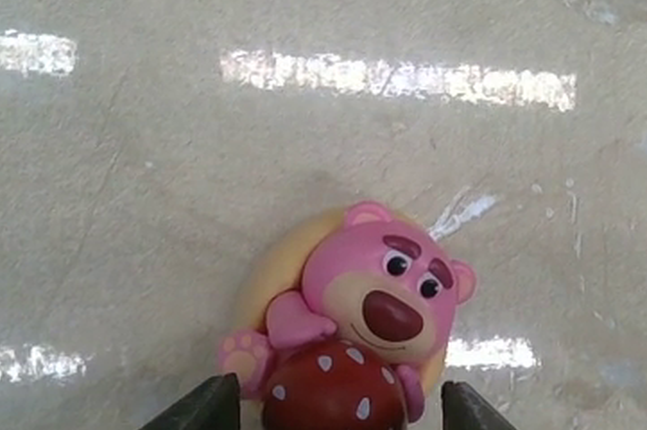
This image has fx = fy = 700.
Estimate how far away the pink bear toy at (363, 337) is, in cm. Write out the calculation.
Physical size ≈ 3.8 cm
Edge pixels: (300, 278), (423, 394)
Size in the image = √((423 − 300)² + (394 − 278)²) = 169 px
Depth = focal length × physical size ÷ size in the image = 700 × 3.8 ÷ 169 = 15.7 cm
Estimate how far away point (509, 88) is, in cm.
18.8
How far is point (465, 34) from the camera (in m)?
0.183
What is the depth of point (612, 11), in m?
0.191
